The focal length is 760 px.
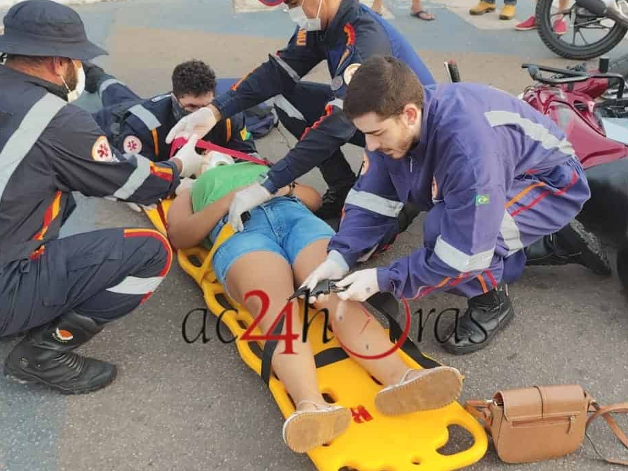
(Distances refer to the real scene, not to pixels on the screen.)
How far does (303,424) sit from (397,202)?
1.03m

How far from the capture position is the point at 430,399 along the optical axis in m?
2.38

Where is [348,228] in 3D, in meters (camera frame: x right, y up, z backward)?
(0.13, 0.03, -2.91)

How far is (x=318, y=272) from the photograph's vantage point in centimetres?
277

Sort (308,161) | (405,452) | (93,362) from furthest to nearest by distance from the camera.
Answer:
(308,161) > (93,362) > (405,452)

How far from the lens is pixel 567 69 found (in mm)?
3904

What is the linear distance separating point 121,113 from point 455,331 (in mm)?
2353

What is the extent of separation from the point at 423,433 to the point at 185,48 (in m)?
5.02

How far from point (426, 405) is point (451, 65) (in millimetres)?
2014

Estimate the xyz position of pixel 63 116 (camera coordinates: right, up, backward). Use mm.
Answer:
(-809, 385, -2467)

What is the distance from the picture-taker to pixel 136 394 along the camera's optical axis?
2.75 metres

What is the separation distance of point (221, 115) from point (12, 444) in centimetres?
204

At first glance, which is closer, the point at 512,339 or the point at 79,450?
the point at 79,450

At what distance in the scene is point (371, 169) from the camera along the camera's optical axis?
9.49 feet

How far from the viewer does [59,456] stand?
248 centimetres

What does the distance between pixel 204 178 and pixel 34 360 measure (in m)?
1.16

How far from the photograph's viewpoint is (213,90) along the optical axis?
4104mm

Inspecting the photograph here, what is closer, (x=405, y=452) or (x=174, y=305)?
(x=405, y=452)

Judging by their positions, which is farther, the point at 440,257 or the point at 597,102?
the point at 597,102

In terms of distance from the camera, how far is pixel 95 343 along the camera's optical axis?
3017mm

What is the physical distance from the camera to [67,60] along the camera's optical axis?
8.41 feet

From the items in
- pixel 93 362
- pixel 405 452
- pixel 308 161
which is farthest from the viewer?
pixel 308 161

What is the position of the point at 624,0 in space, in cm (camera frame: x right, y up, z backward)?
(245, 185, -588)
